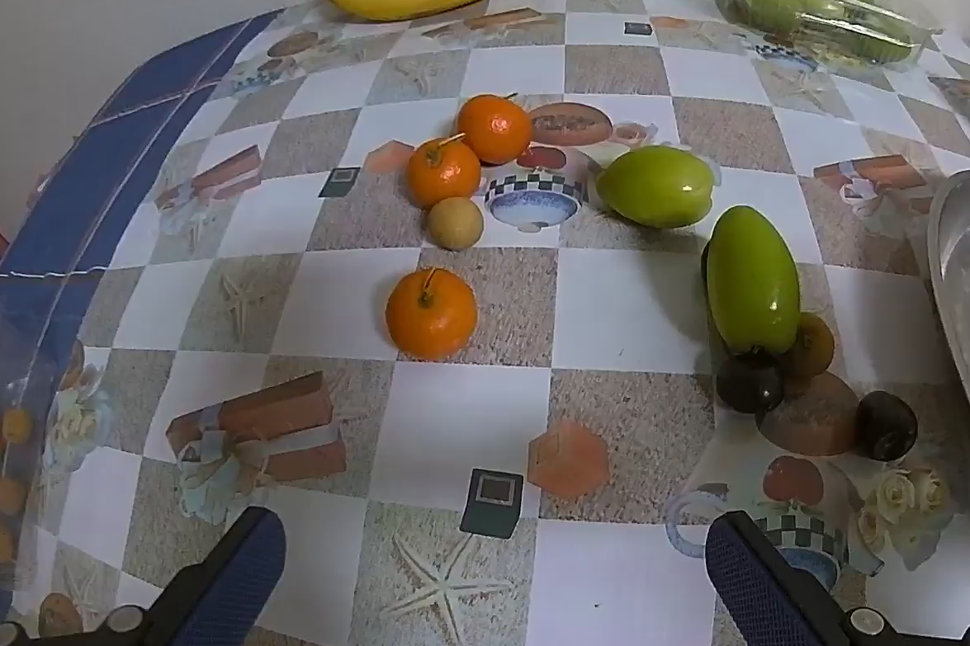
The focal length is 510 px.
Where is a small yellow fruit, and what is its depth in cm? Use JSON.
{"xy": [451, 222], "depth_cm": 22.3}
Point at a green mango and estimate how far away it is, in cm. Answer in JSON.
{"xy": [750, 267], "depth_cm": 16.2}
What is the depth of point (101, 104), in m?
0.540
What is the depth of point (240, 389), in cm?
22.4
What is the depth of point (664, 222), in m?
0.212
